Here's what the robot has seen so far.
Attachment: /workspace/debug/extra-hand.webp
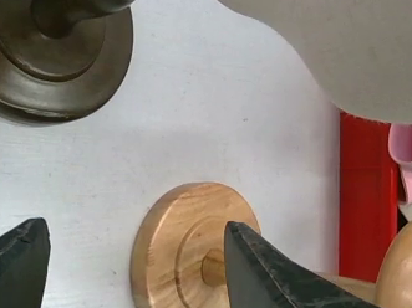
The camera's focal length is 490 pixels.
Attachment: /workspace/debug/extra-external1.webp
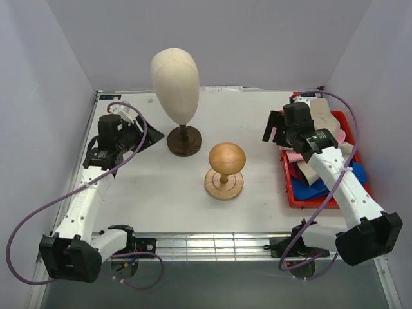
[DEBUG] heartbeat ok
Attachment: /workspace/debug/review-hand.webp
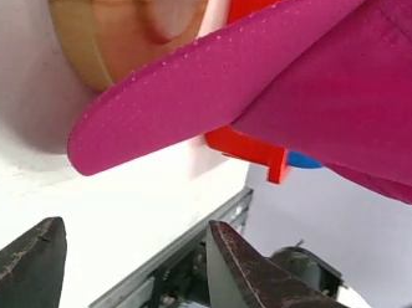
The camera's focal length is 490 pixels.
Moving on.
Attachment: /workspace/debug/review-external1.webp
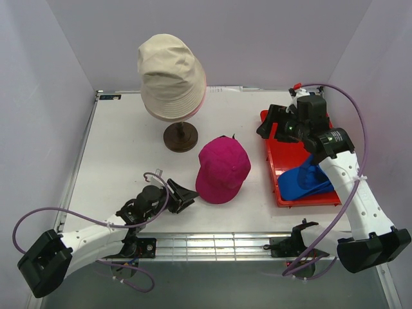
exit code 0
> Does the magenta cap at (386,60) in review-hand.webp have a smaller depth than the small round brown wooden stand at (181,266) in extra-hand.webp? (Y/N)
Y
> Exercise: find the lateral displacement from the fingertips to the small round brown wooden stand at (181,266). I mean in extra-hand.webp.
right 29 millimeters
